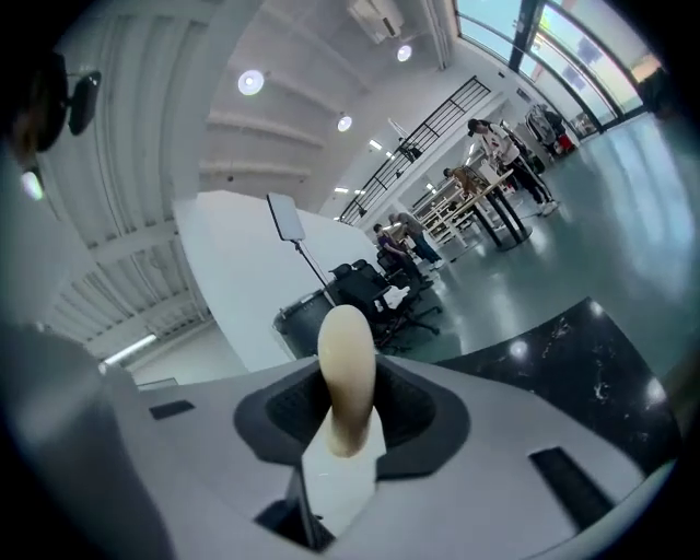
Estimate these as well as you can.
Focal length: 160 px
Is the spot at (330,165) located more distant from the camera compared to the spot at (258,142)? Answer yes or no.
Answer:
yes
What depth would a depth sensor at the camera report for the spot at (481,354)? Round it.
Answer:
About 0.3 meters.
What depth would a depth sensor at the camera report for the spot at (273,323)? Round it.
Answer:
Its depth is about 1.5 meters.
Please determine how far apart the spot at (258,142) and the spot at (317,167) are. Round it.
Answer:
~2.7 meters
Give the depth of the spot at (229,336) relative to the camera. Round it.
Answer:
1.1 meters or so.
